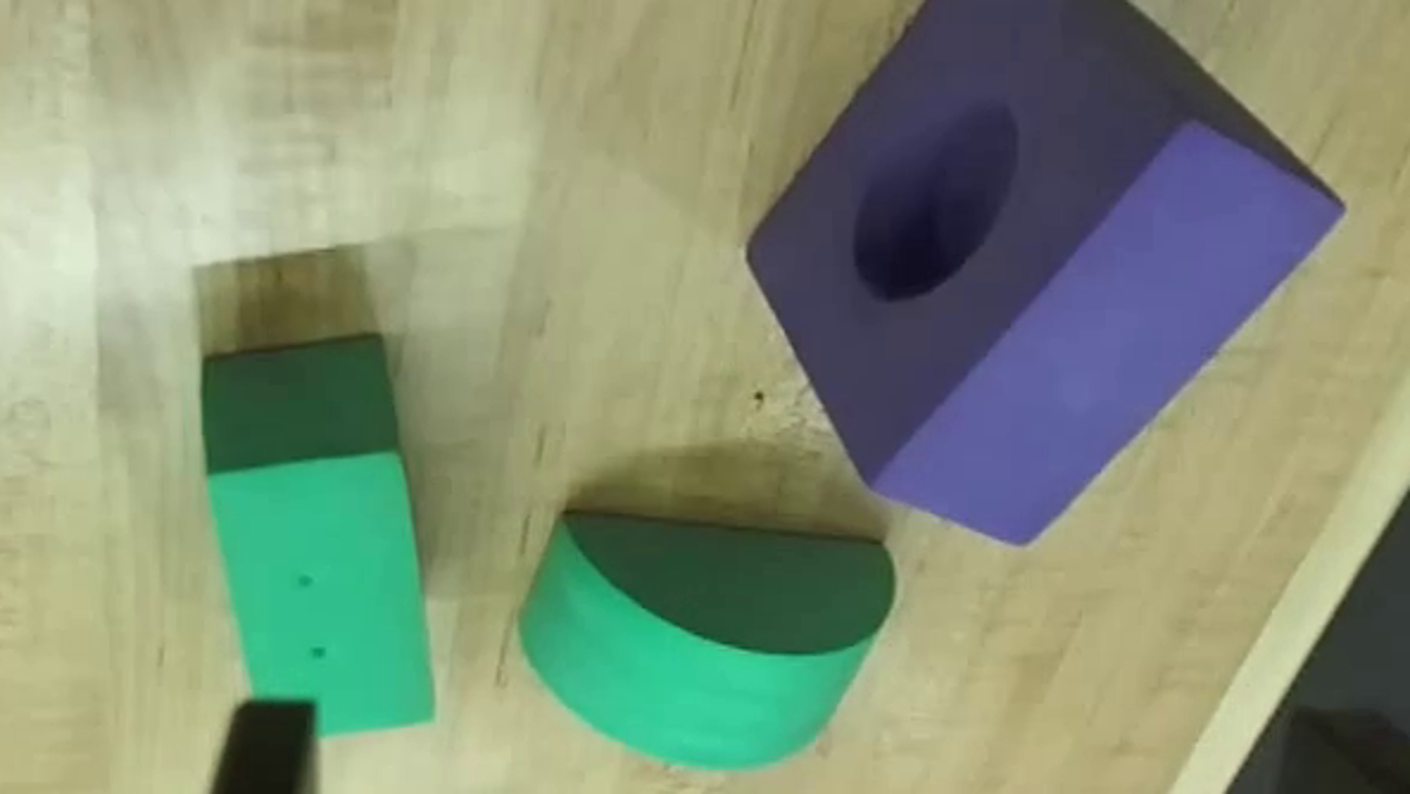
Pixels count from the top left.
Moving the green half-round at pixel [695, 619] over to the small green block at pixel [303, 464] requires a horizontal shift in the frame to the left.
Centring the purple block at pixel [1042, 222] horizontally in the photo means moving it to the left.
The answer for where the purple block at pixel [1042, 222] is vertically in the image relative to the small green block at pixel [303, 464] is up.
